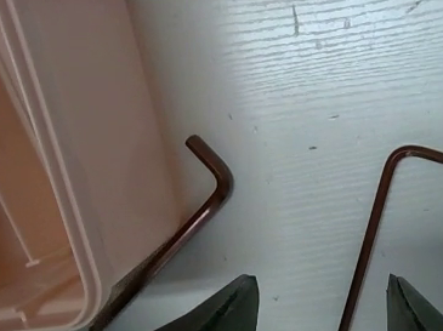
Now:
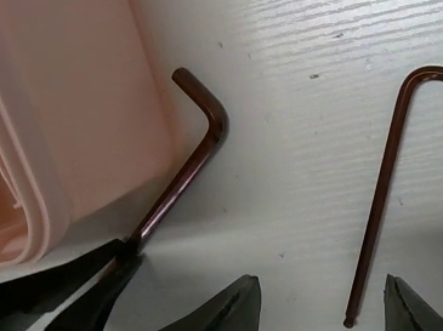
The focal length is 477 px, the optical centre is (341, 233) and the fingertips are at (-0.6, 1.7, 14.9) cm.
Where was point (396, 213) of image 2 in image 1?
[379, 263]
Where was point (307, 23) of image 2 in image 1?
[308, 104]
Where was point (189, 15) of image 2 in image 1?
[203, 91]
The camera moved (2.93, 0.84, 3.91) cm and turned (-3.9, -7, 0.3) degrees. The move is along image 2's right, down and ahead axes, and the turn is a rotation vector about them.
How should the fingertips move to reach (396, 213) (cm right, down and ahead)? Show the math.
Match in image 1: (379, 263)
Lens distortion: small
Corrected for the turn = (379, 263) rotated by (3.9, 7, -0.3) degrees = (438, 230)
Disparity in x = 438 - 396 = 42 px
Pixels from centre = 438 - 341 = 97 px
Depth = (focal length × move right - pixels from centre × move ahead) / disparity = (477 × 2.93 - 97 × 3.91) / 42 = (1397.61 - 379.27) / 42 = 1018.34 / 42 = 24.2 cm
Right of the camera = (x - centre x) × depth / focal length = (396 - 341) × 24.2 / 477 = 2.8 cm
Down from the camera = (y - centre y) × depth / focal length = (213 - 233) × 24.2 / 477 = -1.0 cm
From the fingertips = (right, down, depth) - fingertips = (2.8, -1.0, 24.2) - (-0.6, 1.7, 14.9) = (3.4, -2.7, 9.3) cm
Between the fingers? no
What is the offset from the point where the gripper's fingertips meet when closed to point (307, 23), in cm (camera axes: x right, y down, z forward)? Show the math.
Match in image 1: (308, 104)
Lens distortion: small
Corrected for the turn = (308, 104) rotated by (3.9, 7, -0.3) degrees = (366, 69)
Disparity in x = 366 - 307 = 59 px
Pixels from centre = 366 - 341 = 25 px
Depth = (focal length × move right - pixels from centre × move ahead) / disparity = (477 × 2.93 - 25 × 3.91) / 59 = (1397.61 - 97.75) / 59 = 1299.86 / 59 = 22.0 cm
Right of the camera = (x - centre x) × depth / focal length = (307 - 341) × 22.0 / 477 = -1.6 cm
Down from the camera = (y - centre y) × depth / focal length = (23 - 233) × 22.0 / 477 = -9.7 cm
From the fingertips = (right, down, depth) - fingertips = (-1.6, -9.7, 22.0) - (-0.6, 1.7, 14.9) = (-1.0, -11.4, 7.1) cm
Between the fingers? no
